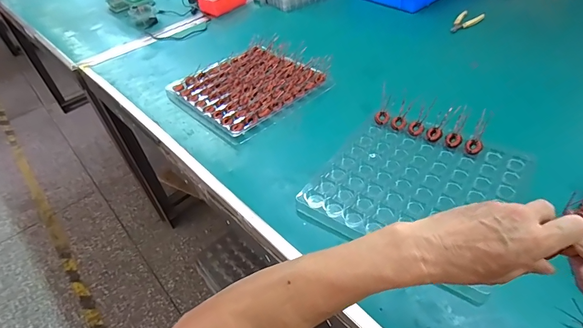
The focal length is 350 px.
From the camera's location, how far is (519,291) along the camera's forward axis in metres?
0.44

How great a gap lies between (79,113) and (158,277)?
1309mm

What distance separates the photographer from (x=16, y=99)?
224.5cm

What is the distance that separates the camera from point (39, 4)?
1.49 m

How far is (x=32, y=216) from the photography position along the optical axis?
155.4 centimetres

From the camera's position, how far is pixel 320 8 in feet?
3.83

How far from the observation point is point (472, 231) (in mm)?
283

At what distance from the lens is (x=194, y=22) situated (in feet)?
3.80

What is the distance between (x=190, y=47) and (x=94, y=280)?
0.93 meters

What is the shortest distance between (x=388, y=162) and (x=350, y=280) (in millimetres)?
355

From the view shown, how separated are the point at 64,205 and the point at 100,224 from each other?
233 millimetres

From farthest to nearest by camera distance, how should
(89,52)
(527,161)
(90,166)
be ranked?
(90,166) → (89,52) → (527,161)

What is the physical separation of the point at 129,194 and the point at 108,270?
38.2 cm

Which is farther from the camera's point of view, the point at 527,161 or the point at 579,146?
the point at 579,146

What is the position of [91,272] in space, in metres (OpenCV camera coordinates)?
(-0.763, 0.412, 1.344)

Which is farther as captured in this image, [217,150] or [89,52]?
[89,52]

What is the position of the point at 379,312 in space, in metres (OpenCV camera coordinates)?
(0.109, 0.182, 0.434)

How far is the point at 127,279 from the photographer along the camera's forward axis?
1.30 metres

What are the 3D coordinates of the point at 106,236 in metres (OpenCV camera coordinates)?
(-0.764, 0.301, 1.457)

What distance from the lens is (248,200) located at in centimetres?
59.1

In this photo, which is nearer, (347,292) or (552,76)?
(347,292)

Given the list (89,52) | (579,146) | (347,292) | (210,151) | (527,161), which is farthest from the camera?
(89,52)

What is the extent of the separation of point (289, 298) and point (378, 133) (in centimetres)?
44.2
